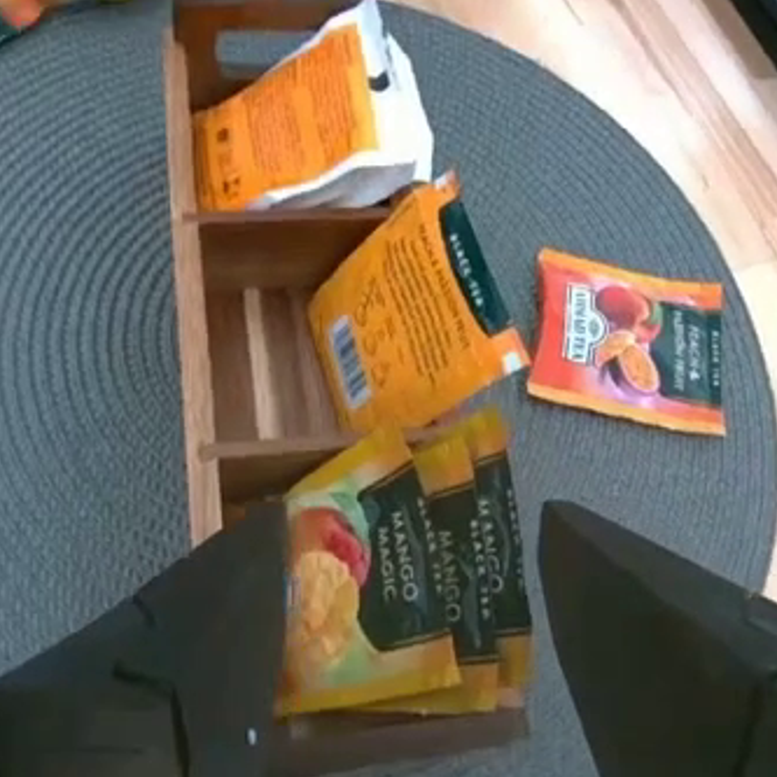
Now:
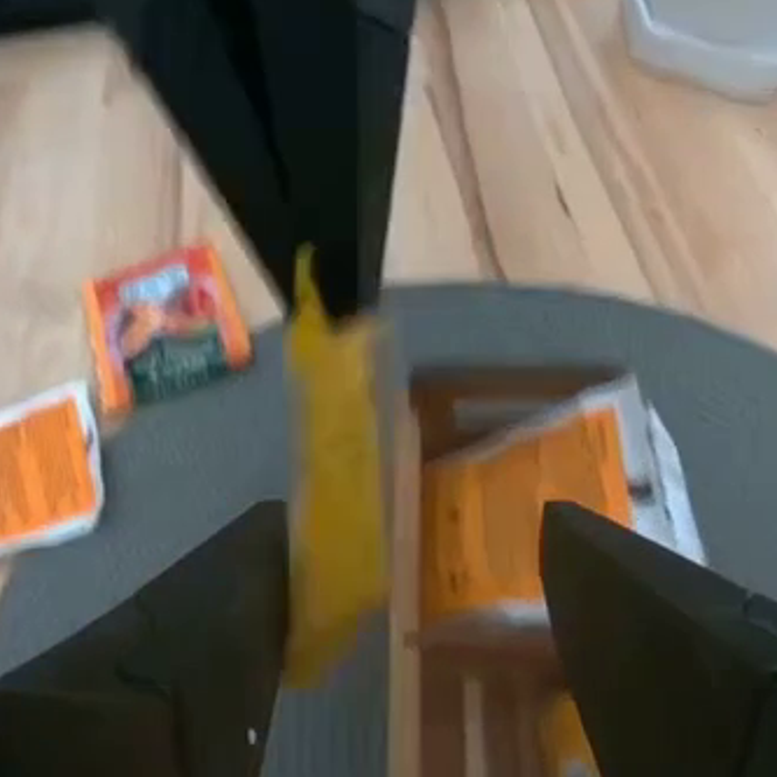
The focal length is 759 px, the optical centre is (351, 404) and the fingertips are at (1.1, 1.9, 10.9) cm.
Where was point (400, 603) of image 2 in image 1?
[177, 195]
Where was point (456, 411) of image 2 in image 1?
[221, 50]
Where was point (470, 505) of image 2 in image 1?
[236, 122]
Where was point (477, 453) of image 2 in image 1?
[241, 86]
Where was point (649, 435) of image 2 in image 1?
[387, 45]
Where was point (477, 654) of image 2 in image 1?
[252, 255]
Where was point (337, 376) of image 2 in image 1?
out of view
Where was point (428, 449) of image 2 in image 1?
[196, 94]
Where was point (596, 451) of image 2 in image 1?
[342, 57]
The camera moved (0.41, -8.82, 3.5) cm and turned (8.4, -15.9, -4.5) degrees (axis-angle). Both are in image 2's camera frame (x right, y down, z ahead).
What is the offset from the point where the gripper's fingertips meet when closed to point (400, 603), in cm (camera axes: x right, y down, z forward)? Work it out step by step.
Match in image 1: (177, 195)
Lens distortion: small
Corrected for the turn = (177, 195) rotated by (-8.4, 15.9, 4.5) degrees = (404, 310)
Disparity in y = 310 - 603 = -293 px
Pixels from centre = 310 - 404 = -94 px
Depth = (focal length * move down - pixels from centre * move ahead) / disparity = (759 * (-8.82) - (-94) * 3.5) / (-293) = (-6694.38 - (-329)) / (-293) = -6365.38 / (-293) = 21.7 cm
Right of the camera = (x - centre x) * depth / focal length = (400 - 351) * 21.7 / 759 = 1.4 cm
Down from the camera = (y - centre y) * depth / focal length = (603 - 404) * 21.7 / 759 = 5.7 cm
From the fingertips = (right, down, depth) - fingertips = (1.4, 5.7, 21.7) - (1.1, 1.9, 10.9) = (0.3, 3.8, 10.8) cm
Would closing now pinch that exact spot? no
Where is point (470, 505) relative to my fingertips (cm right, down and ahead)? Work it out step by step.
Match in image 1: (236, 122)
Lens distortion: small
Corrected for the turn = (236, 122) rotated by (-8.4, 15.9, 4.5) degrees = (466, 244)
Disparity in y = 244 - 505 = -261 px
Pixels from centre = 244 - 404 = -160 px
Depth = (focal length * move down - pixels from centre * move ahead) / disparity = (759 * (-8.82) - (-160) * 3.5) / (-261) = (-6694.38 - (-560)) / (-261) = -6134.38 / (-261) = 23.5 cm
Right of the camera = (x - centre x) * depth / focal length = (470 - 351) * 23.5 / 759 = 3.7 cm
Down from the camera = (y - centre y) * depth / focal length = (505 - 404) * 23.5 / 759 = 3.1 cm
From the fingertips = (right, down, depth) - fingertips = (3.7, 3.1, 23.5) - (1.1, 1.9, 10.9) = (2.6, 1.2, 12.6) cm
Would closing now pinch that exact spot? no
